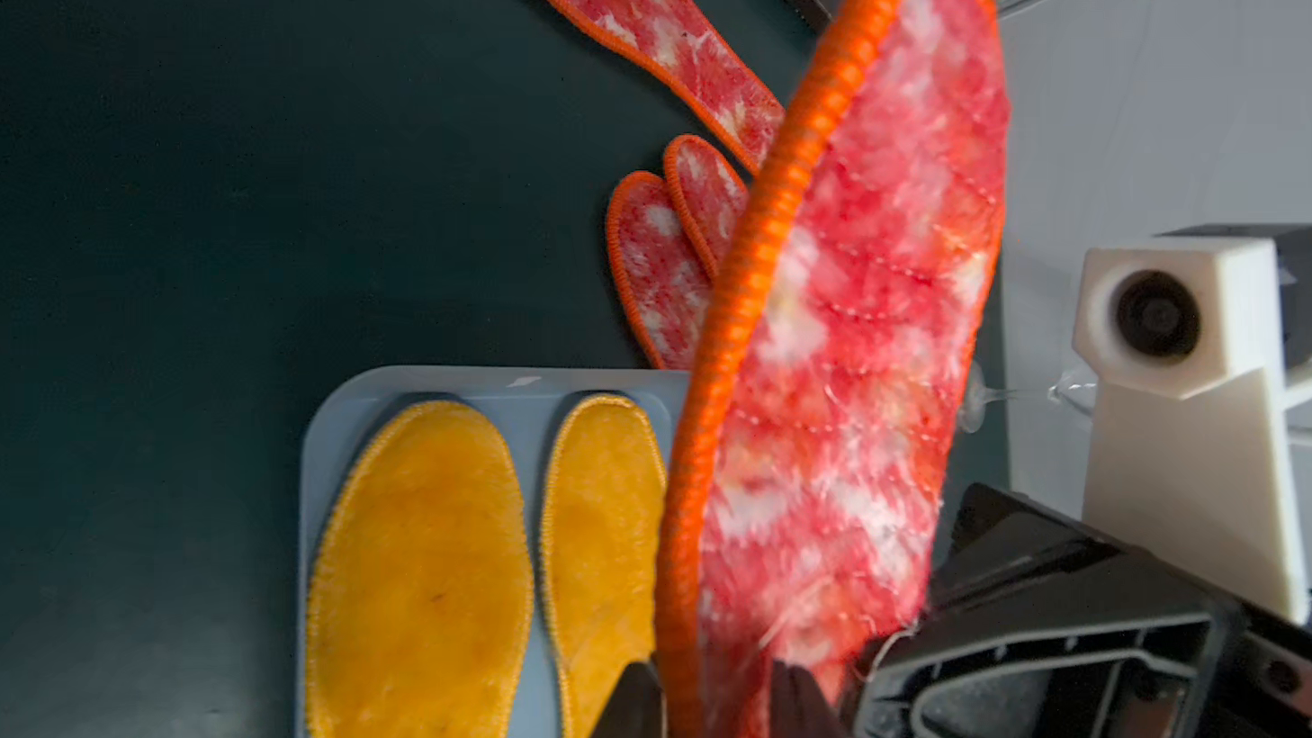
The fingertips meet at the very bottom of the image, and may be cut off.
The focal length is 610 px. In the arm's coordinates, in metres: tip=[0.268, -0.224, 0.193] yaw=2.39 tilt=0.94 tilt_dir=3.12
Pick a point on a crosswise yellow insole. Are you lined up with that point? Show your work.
Crosswise yellow insole: pixel (420, 584)
Going straight down, the gripper lands at: (721, 702)
Gap right in the picture ≈ 0.016 m (measured parallel to the ground, though from here the point appears left of the landing spot)
Gap up in the picture ≈ -0.013 m (measured parallel to the ground, though from here the point appears above the landing spot)
Picture right, in the arm's axes = (cos(yaw), sin(yaw)) = (cos(2.39), sin(2.39)) = (-0.731, 0.683)
Picture up, in the arm's axes = (-sin(yaw), cos(yaw)) = (-0.683, -0.731)
Move = gap right × picture right + gap up × picture up = 0.016 × (-0.731, 0.683) + (-0.013) × (-0.683, -0.731) = (-0.003, 0.020) m
Goal = tip + move = (0.268, -0.224) + (-0.003, 0.020) = (0.265, -0.204) m
Length of the move = √((-0.003)² + 0.020²) = 0.02022 m
Lined up (within 0.02 m)? 0.02022 ≥ 0.02, so no
